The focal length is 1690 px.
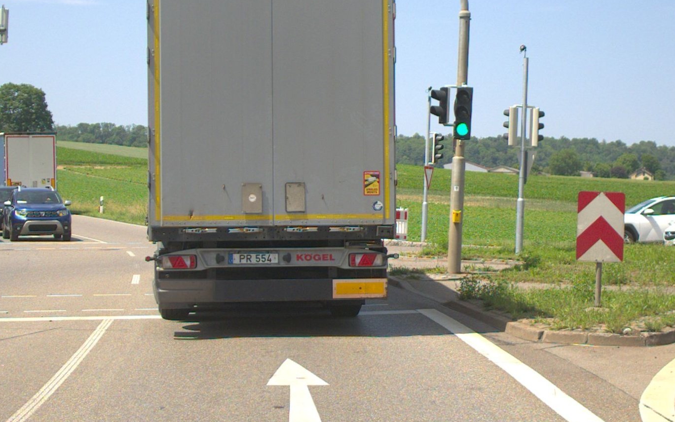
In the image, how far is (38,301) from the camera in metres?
22.9

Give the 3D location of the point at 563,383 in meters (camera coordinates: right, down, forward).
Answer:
(1.83, 1.38, 13.71)

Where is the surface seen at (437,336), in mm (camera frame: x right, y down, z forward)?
(1031, 1284, 17361)

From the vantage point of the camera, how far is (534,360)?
50.1 feet

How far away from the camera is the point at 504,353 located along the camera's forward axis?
15842mm

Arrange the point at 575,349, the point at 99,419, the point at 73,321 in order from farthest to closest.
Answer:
the point at 73,321 > the point at 575,349 > the point at 99,419

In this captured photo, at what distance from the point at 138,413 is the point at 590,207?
7.55 m

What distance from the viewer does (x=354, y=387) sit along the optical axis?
13.2 metres

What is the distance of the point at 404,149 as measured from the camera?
16.9 metres

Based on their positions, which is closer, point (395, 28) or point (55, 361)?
point (55, 361)

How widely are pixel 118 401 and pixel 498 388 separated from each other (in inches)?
120

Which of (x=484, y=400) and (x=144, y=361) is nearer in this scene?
(x=484, y=400)

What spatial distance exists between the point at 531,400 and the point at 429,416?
1316 mm

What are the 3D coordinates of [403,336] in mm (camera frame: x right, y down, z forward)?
(685, 1291, 17457)

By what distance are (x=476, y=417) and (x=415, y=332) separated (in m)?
6.12

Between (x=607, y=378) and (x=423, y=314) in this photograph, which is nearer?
(x=607, y=378)

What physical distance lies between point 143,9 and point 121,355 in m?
3.45

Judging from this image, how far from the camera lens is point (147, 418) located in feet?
37.7

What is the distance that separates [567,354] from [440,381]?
2.28 metres

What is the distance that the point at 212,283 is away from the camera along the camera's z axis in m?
17.3

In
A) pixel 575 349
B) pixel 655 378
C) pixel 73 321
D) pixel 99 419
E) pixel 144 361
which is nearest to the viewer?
pixel 99 419

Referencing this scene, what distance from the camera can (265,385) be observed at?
43.8 ft

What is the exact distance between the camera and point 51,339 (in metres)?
17.2
